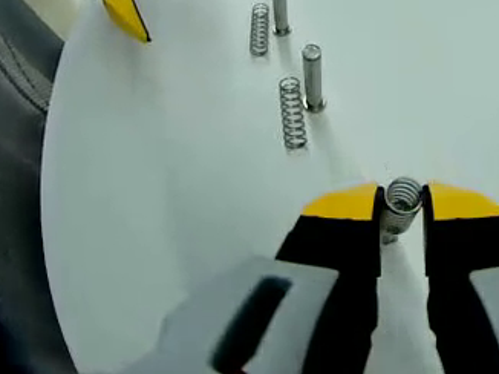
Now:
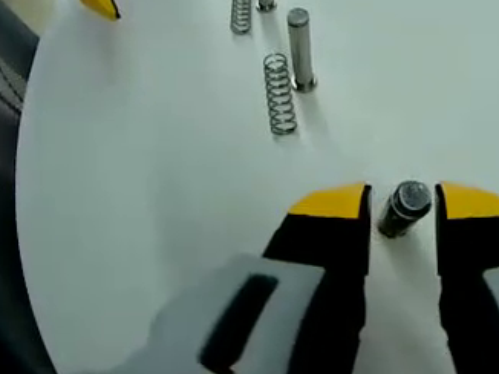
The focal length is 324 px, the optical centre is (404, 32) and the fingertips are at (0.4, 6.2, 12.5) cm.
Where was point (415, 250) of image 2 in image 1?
[404, 255]
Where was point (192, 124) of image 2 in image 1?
[213, 137]
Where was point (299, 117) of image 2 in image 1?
[309, 135]
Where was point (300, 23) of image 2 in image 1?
[313, 58]
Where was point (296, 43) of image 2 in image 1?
[308, 73]
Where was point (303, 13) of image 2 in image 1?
[316, 48]
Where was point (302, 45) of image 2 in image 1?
[314, 75]
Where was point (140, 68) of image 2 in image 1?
[165, 83]
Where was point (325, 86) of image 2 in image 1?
[333, 105]
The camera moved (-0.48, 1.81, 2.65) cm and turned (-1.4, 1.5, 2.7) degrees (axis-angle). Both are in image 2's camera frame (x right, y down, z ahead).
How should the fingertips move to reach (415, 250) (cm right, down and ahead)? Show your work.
Same point in image 1: (404, 255)
Lens distortion: too large to triangulate
Depth by eye: about 13.5 cm
Right of the camera: about 0.6 cm
Down from the camera: about 10.9 cm
From the fingertips = (right, down, depth) - fingertips = (0.6, 10.9, 13.5) - (0.4, 6.2, 12.5) = (0.2, 4.7, 1.0) cm
Between the fingers? no
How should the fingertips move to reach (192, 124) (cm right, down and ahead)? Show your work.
Same point in image 1: (213, 137)
Lens distortion: too large to triangulate
Depth by eye: about 15.7 cm
Right of the camera: about -12.7 cm
Down from the camera: about 5.5 cm
From the fingertips = (right, down, depth) - fingertips = (-12.7, 5.5, 15.7) - (0.4, 6.2, 12.5) = (-13.1, -0.7, 3.2) cm
Between the fingers? no
